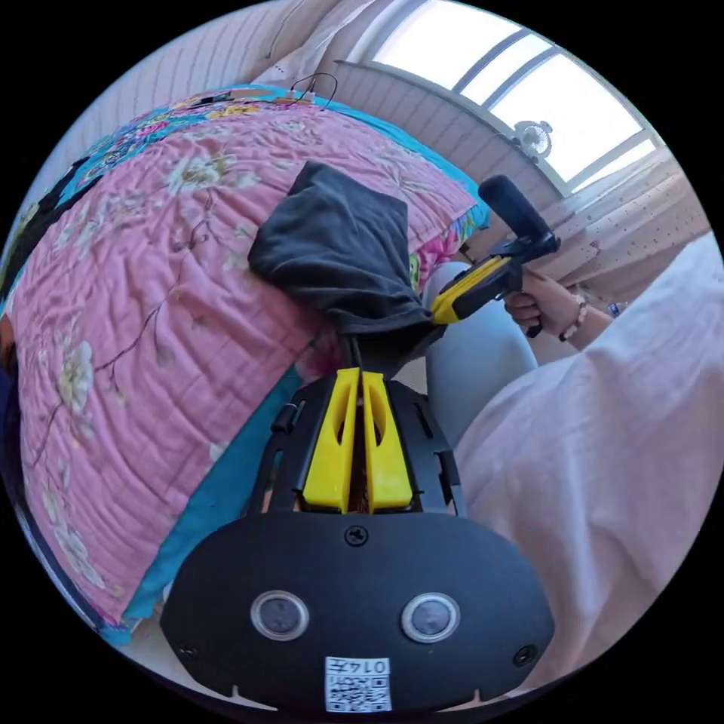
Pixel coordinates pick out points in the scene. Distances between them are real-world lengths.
The direct distance between point (195, 489) and point (237, 256) works out to 36.4 centimetres.
Comparing point (207, 528) and point (493, 230), the smaller distance from the camera belongs to point (207, 528).
Between point (237, 256) and point (207, 449), the one lying at greater depth is point (237, 256).
Checking point (441, 184) against point (263, 325), the one with less depth is point (263, 325).
From the viewpoint of this photo, point (195, 489) is 21.3 centimetres away.
